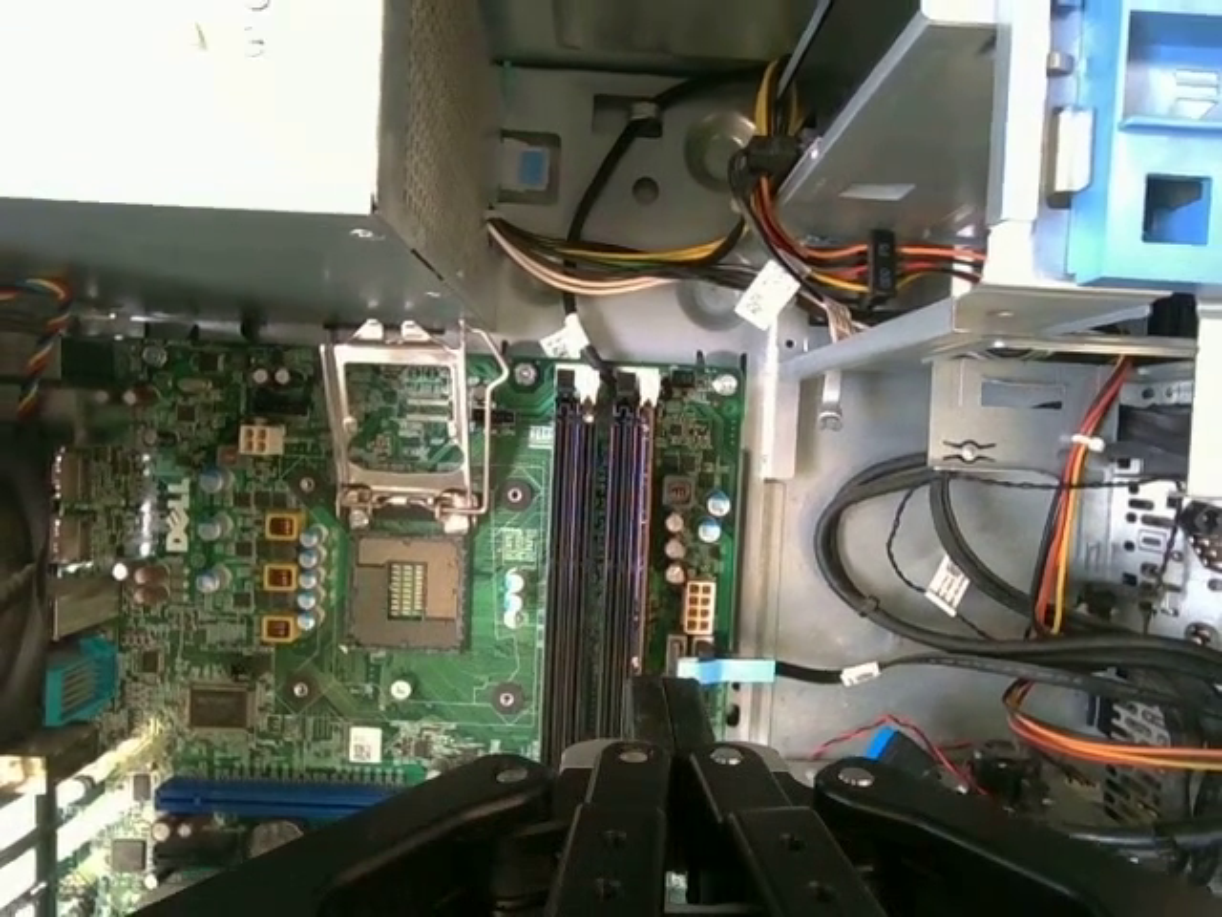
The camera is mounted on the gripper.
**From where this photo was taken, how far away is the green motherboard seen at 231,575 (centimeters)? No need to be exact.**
27cm

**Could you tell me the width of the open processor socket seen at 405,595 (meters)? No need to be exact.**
0.04m

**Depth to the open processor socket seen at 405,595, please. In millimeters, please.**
272mm

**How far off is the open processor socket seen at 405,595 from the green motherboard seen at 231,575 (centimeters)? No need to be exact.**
6cm

